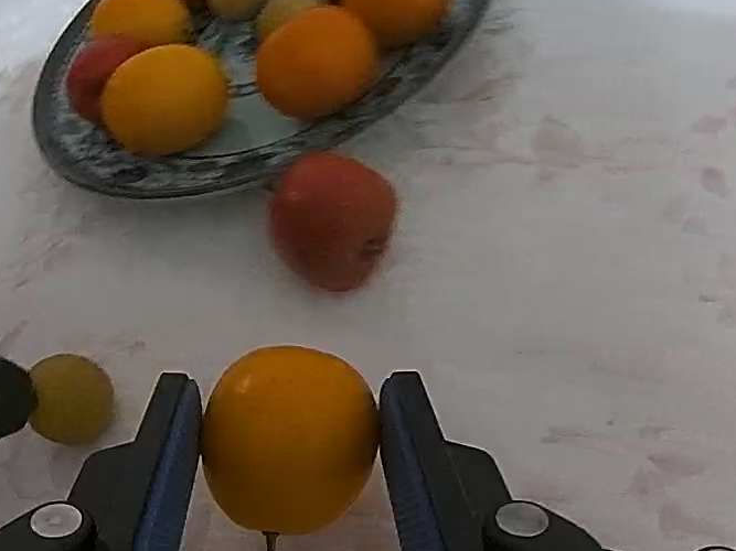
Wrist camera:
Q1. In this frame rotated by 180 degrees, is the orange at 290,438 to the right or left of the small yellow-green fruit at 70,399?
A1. left

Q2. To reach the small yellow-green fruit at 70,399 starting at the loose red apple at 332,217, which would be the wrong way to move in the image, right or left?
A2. right

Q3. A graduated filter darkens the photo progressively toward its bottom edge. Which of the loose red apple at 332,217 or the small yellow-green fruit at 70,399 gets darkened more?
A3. the small yellow-green fruit

